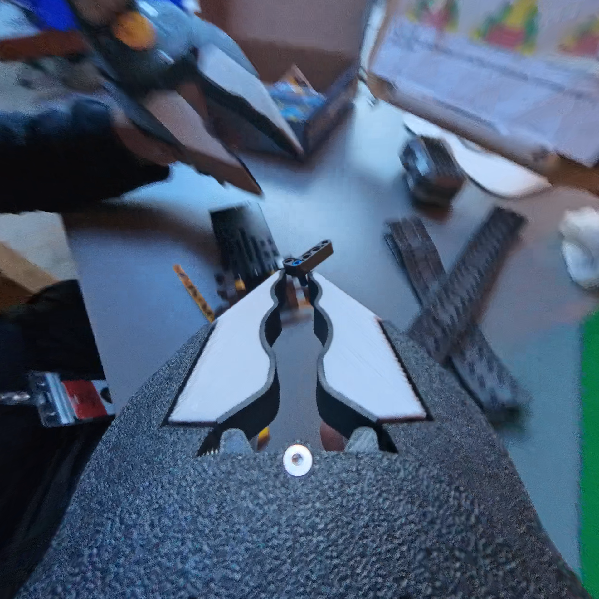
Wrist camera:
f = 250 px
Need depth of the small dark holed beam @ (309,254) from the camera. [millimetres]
Approximately 147mm
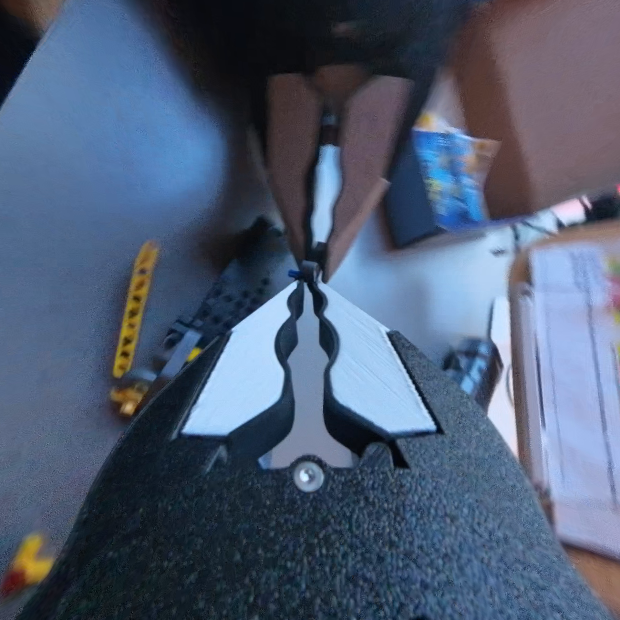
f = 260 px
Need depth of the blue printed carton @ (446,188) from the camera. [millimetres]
Approximately 347mm
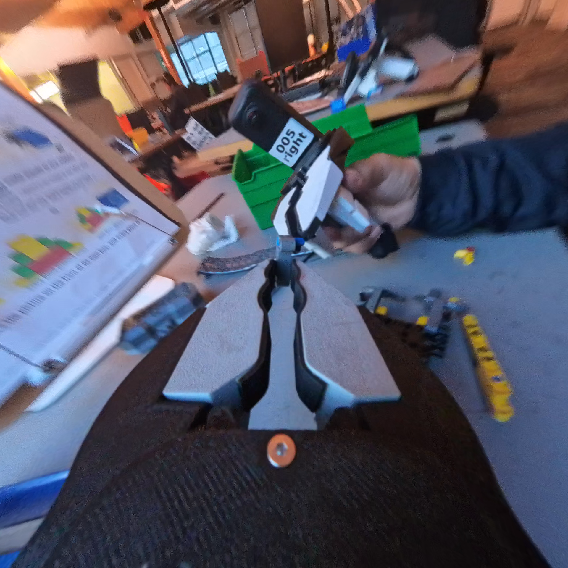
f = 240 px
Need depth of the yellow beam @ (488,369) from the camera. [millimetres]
Approximately 165mm
